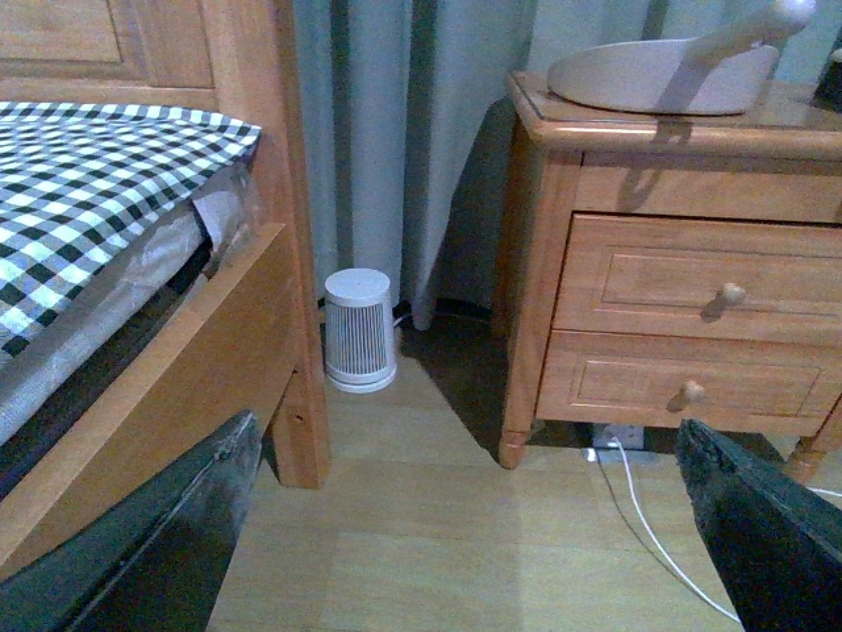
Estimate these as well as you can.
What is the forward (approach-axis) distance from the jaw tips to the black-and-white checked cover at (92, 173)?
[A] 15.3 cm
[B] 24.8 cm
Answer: [B] 24.8 cm
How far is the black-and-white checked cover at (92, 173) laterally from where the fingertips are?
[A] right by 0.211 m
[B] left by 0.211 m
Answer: [B] left by 0.211 m
